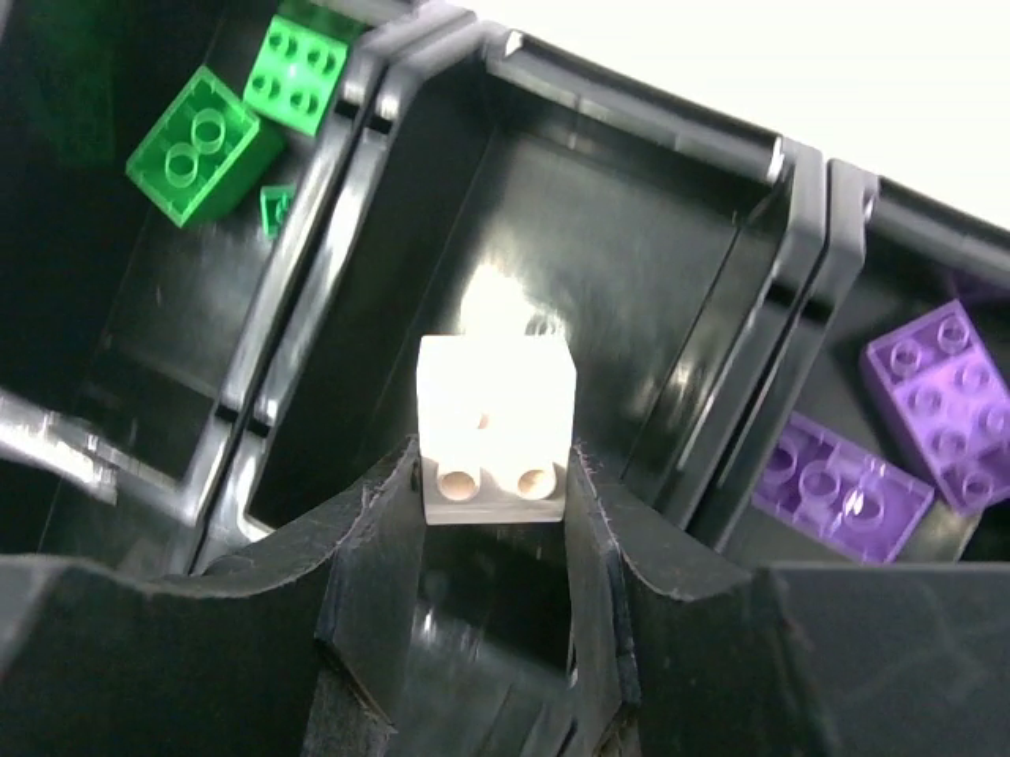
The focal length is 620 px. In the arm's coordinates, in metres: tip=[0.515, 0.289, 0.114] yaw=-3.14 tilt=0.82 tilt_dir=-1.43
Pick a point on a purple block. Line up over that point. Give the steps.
Purple block: pixel (837, 492)
Spot straight below the gripper: (494, 452)
Gap right in the image: about 0.102 m
Gap up in the image: about -0.023 m
Image right, in the arm's axes = (cos(yaw), sin(yaw)) = (cos(-3.14), sin(-3.14)) = (-1.000, -0.002)
Image up, in the arm's axes = (-sin(yaw), cos(yaw)) = (0.002, -1.000)
Move = gap right * image right + gap up * image up = 0.102 * (-1.000, -0.002) + (-0.023) * (0.002, -1.000) = (-0.102, 0.023) m
New position = tip + move = (0.515, 0.289) + (-0.102, 0.023) = (0.413, 0.312) m
Length of the move = sqrt((-0.102)^2 + 0.023^2) = 0.105 m
Lined up before the move (within 0.02 m)? 0.105 >= 0.02, so no
